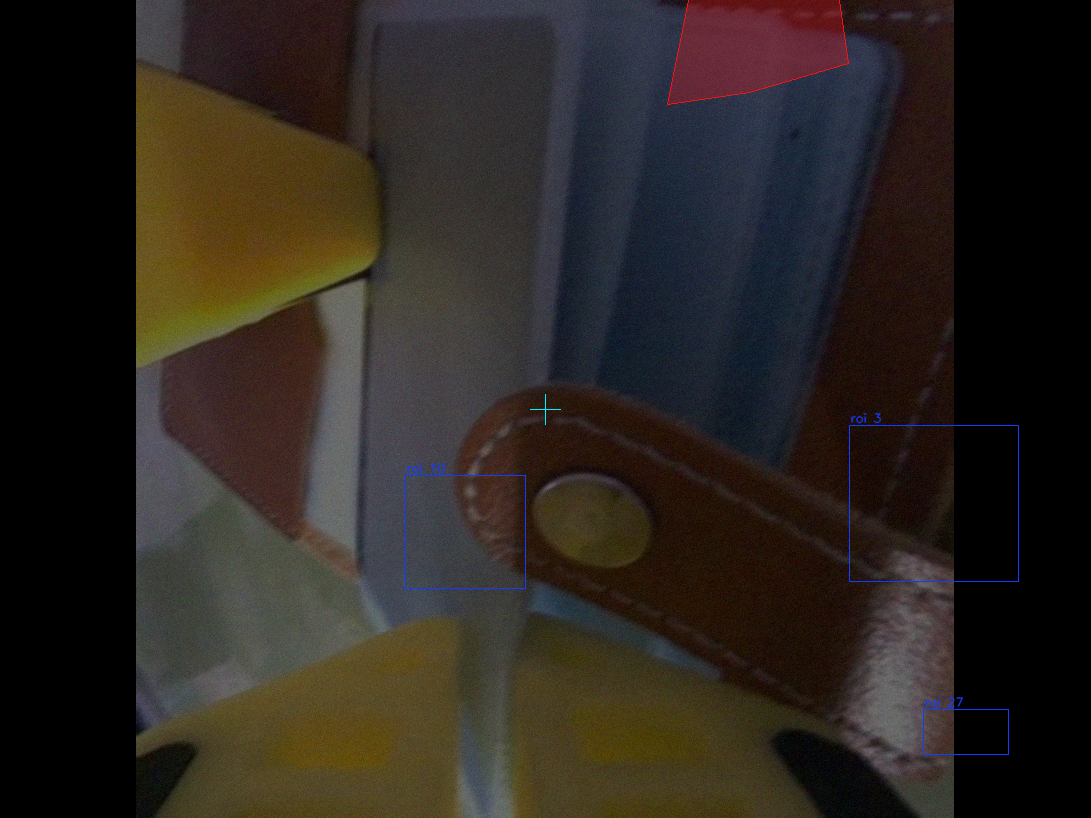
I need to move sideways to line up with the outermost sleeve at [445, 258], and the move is 0.004 m left.
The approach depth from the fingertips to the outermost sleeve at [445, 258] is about 0.020 m.
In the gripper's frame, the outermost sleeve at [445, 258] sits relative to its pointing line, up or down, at 0.042 m up.
